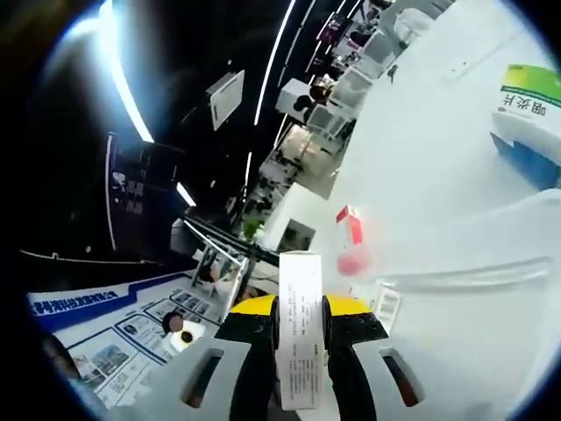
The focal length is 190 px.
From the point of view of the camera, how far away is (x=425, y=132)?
0.797 feet

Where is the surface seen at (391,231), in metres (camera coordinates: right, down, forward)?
(0.131, 0.024, 0.243)

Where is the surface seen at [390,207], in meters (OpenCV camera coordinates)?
(0.143, -0.010, 0.269)

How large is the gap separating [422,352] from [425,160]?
0.251 meters

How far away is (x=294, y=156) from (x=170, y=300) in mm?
4235

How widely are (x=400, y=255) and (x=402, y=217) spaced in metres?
0.057

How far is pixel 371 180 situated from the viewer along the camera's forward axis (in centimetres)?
37.5

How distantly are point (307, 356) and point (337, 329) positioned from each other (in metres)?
0.035

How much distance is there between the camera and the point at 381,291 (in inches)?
7.91

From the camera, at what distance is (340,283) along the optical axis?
297 mm

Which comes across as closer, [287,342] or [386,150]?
[287,342]

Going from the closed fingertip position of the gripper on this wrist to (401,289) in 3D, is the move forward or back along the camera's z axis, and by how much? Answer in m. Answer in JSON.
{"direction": "forward", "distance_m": 0.046}

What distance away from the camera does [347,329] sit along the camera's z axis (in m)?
0.071

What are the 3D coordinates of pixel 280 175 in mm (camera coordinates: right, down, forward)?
(-475, -980, 4694)

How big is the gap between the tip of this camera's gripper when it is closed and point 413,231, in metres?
0.151

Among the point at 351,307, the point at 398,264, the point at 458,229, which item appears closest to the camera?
the point at 351,307

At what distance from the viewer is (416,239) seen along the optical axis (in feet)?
0.619

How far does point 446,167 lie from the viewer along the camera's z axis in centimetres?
17.8

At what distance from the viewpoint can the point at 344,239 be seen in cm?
36.7

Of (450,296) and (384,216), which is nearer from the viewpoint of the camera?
(450,296)

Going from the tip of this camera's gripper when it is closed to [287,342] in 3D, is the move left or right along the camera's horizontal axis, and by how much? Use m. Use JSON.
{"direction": "left", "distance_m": 0.019}

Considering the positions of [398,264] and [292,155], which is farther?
[292,155]

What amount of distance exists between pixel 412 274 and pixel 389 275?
37 millimetres

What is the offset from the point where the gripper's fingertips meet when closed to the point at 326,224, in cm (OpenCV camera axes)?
(6.3, -2.6, 37.8)

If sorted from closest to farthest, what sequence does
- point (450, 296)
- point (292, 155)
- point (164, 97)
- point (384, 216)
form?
point (450, 296) < point (384, 216) < point (164, 97) < point (292, 155)

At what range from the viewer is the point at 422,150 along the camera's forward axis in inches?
9.43

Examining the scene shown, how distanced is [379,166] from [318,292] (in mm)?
344
